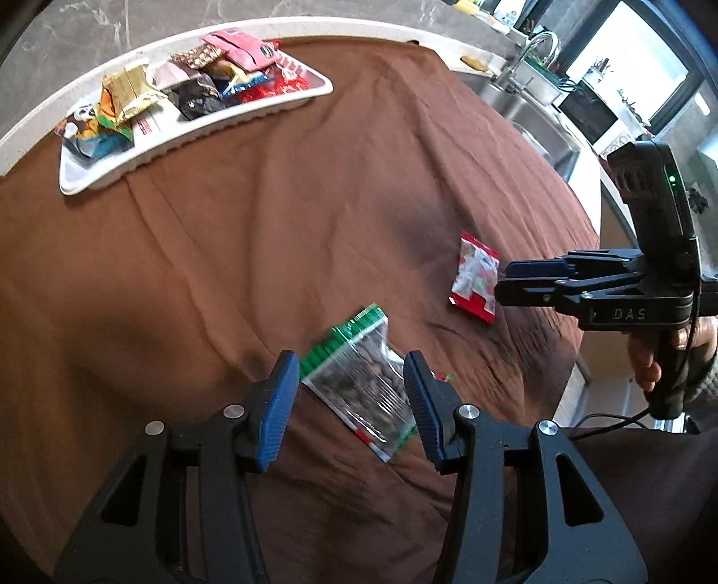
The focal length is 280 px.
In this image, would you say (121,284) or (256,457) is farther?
(121,284)

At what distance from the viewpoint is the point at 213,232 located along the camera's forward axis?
191 mm

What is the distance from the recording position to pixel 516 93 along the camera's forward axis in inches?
32.42

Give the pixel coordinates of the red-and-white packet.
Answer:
[476,279]

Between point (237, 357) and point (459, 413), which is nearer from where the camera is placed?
point (459, 413)

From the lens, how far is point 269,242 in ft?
0.671

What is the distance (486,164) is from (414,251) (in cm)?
22.7

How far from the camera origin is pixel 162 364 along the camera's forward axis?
0.148 m

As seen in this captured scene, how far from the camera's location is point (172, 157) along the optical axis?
0.644 ft

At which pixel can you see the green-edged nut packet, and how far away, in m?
[359, 391], 0.171 m

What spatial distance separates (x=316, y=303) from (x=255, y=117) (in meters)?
0.210

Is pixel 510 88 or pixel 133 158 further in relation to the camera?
pixel 510 88

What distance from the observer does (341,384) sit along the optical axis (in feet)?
0.560

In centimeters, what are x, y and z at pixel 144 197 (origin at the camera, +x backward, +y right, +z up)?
(-17.6, -17.5, 7.9)

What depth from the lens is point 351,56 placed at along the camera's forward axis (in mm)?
359

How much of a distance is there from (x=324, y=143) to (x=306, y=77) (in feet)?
0.369

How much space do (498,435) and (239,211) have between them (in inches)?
8.67

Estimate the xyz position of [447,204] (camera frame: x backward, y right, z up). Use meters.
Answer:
(-0.280, 0.104, 0.095)

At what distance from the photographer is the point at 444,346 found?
0.197 meters
